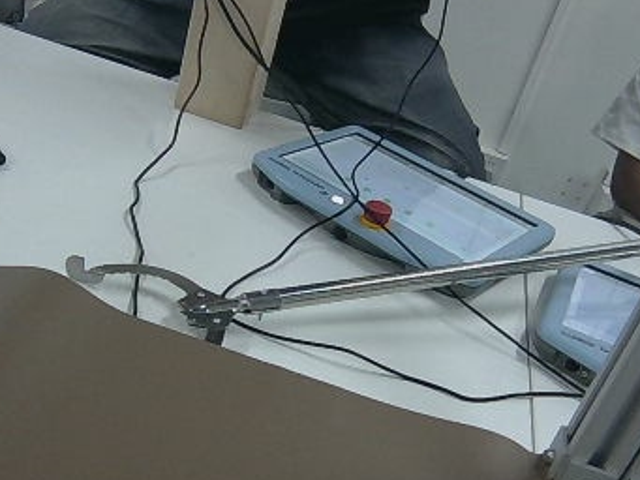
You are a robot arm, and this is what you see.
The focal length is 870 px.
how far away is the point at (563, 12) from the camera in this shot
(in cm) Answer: 227.6 cm
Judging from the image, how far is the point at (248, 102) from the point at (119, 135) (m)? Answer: 0.179 m
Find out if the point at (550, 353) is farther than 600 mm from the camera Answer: yes
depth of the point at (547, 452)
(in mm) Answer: 506 mm
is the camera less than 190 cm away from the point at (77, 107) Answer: yes
